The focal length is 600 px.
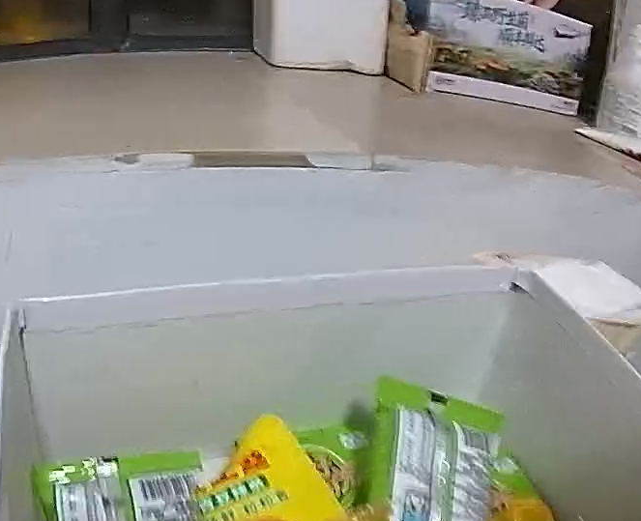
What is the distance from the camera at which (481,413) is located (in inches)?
11.94

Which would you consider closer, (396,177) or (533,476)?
(533,476)

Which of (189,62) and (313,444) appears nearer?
(313,444)

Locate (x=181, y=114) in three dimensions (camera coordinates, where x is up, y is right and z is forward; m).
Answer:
(0.132, -0.117, 0.512)

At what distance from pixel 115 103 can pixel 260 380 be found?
1.174 feet

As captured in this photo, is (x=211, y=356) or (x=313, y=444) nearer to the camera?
(x=211, y=356)

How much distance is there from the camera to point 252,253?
45.6 cm

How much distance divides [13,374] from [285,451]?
0.140 metres

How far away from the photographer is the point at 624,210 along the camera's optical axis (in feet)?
1.880

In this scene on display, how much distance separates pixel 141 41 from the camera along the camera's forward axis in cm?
86.3

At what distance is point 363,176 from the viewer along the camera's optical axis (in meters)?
0.460

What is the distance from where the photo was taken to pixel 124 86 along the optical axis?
0.612m

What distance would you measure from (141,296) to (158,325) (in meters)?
0.017

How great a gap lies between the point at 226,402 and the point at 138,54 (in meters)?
0.684

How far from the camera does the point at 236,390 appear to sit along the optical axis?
0.293 meters

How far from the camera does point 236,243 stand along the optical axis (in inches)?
17.65

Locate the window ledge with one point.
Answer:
(143, 113)

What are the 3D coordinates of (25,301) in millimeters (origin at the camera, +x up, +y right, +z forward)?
(-15, -128, 236)
